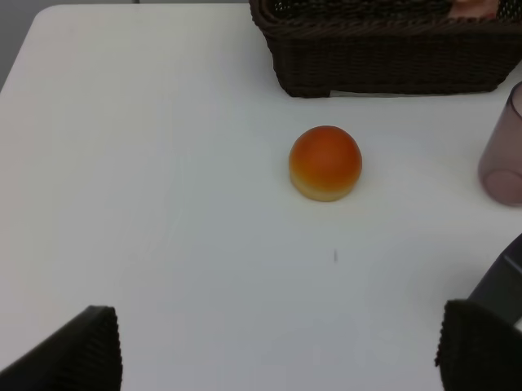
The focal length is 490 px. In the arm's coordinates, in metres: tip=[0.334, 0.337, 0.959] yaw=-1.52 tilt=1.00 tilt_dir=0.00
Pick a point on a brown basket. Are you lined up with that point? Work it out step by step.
Brown basket: pixel (391, 65)
Spot straight below the gripper: below the image
Error right in the image ≈ 0.137 m
Error up in the image ≈ 0.333 m
Image right, in the arm's axes = (cos(yaw), sin(yaw)) = (cos(-1.52), sin(-1.52)) = (0.051, -0.999)
Image up, in the arm's axes = (-sin(yaw), cos(yaw)) = (0.999, 0.051)
Move = error right × image right + error up × image up = 0.137 × (0.051, -0.999) + 0.333 × (0.999, 0.051) = (0.340, -0.120) m
Target = tip + move = (0.334, 0.337) + (0.340, -0.120) = (0.674, 0.217) m
Length of the move = √(0.340² + (-0.120)²) = 0.361 m
Lined up (within 0.02 m)? 0.361 ≥ 0.02, so no
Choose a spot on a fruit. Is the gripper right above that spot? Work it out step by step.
Fruit: pixel (325, 163)
Spot straight below the gripper: below the image
Error right in the image ≈ 0.066 m
Error up in the image ≈ 0.220 m
Image right, in the arm's axes = (cos(yaw), sin(yaw)) = (cos(-1.52), sin(-1.52)) = (0.051, -0.999)
Image up, in the arm's axes = (-sin(yaw), cos(yaw)) = (0.999, 0.051)
Move = error right × image right + error up × image up = 0.066 × (0.051, -0.999) + 0.220 × (0.999, 0.051) = (0.223, -0.055) m
Target = tip + move = (0.334, 0.337) + (0.223, -0.055) = (0.557, 0.282) m
Length of the move = √(0.223² + (-0.055)²) = 0.230 m
Lined up (within 0.02 m)? 0.230 ≥ 0.02, so no
